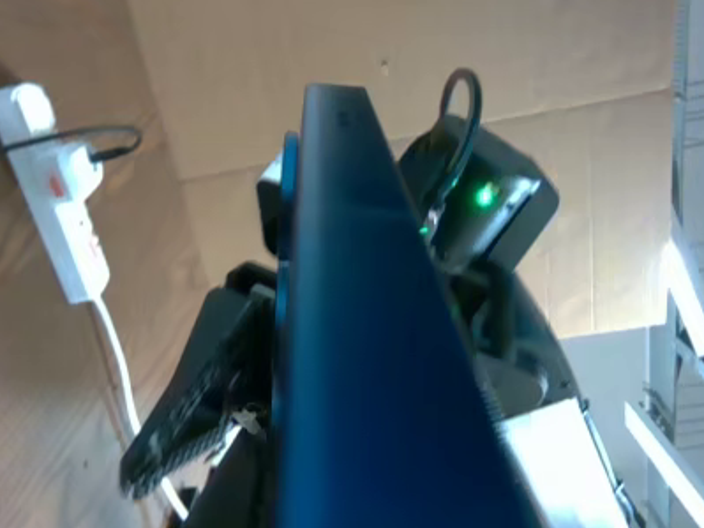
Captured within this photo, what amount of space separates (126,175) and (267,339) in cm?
57.9

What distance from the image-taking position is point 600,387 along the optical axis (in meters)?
3.826

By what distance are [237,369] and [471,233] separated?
0.403 feet

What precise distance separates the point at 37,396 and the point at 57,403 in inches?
1.10

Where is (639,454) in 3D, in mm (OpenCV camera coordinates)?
(1931, 1285, 4027)

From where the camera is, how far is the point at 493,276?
0.290 meters

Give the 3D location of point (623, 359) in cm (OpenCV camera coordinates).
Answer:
(170.1, 59.8, 374.5)

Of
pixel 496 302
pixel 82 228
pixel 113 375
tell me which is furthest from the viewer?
pixel 113 375

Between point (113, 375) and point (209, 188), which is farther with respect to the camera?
point (209, 188)

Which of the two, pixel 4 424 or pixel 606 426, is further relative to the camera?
pixel 606 426

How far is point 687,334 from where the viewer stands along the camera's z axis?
3536 millimetres

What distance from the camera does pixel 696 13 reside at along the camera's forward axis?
9.102 feet

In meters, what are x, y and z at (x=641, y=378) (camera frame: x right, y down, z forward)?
(1.837, 0.731, 3.804)

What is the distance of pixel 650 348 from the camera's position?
3.698 meters

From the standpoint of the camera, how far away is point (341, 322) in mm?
83

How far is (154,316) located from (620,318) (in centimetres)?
78.1

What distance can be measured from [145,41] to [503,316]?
0.763m

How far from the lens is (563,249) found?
38.52 inches

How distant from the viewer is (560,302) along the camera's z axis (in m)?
1.018

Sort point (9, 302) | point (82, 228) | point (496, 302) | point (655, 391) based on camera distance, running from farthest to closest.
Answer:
point (655, 391)
point (82, 228)
point (9, 302)
point (496, 302)

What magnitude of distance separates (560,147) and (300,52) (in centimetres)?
42.3

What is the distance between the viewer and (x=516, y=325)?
0.302 m

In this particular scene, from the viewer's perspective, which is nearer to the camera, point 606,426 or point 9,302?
point 9,302
